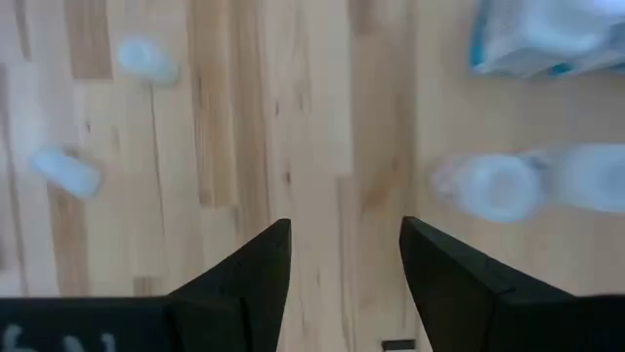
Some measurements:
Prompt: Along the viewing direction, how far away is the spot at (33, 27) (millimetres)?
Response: 349mm.

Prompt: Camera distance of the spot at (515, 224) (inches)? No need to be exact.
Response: 8in.

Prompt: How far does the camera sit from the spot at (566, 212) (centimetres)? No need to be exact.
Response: 20cm.

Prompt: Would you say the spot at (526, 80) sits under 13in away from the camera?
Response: Yes.

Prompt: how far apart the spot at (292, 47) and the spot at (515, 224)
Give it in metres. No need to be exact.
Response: 0.27m.

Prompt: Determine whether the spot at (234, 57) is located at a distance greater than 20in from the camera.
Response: No.

